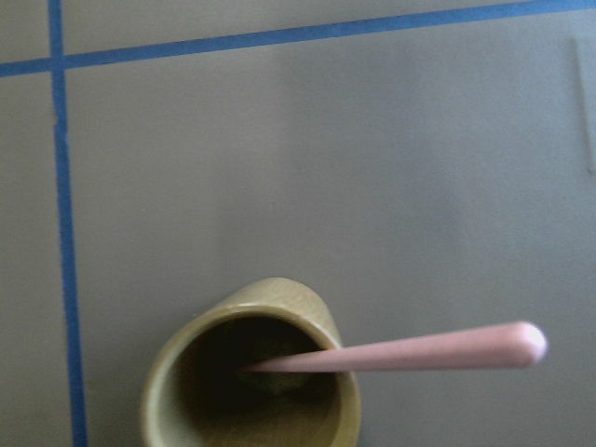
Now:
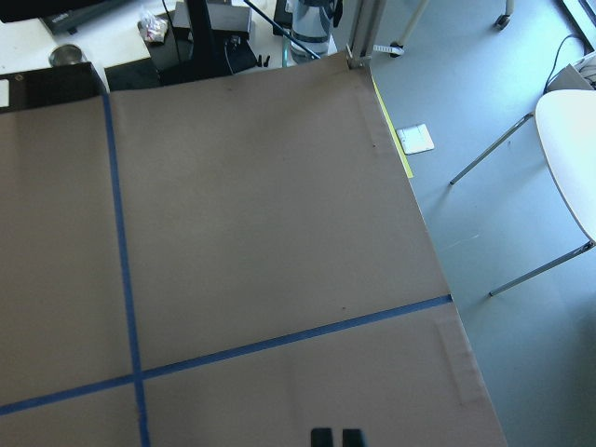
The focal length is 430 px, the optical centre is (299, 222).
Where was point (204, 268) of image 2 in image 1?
out of view
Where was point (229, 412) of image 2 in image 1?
[198, 133]
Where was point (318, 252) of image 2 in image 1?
out of view
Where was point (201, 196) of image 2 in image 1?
out of view
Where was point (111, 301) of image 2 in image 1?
out of view
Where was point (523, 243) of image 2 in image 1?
out of view
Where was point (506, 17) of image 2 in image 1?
out of view
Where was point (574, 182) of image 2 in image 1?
out of view
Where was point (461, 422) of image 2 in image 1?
[584, 199]
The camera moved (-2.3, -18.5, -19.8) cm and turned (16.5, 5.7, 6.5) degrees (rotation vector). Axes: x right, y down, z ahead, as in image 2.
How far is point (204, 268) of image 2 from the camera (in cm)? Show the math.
In image 1: out of view, so can't triangulate
Depth by eye ~ 55.6 cm
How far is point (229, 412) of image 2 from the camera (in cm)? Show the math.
In image 1: (198, 133)
Lens distortion: small
Without the rotation = (198, 133) rotated by (-16.5, -5.7, -6.5) degrees = (151, 272)
Disparity in y = 272 - 412 = -140 px
Pixels from centre = 272 - 222 = 50 px
Depth = (focal length * move down - pixels from centre * move ahead) / disparity = (430 * (-18.5) - 50 * (-19.8)) / (-140) = (-7955 - (-990)) / (-140) = -6965 / (-140) = 49.8 cm
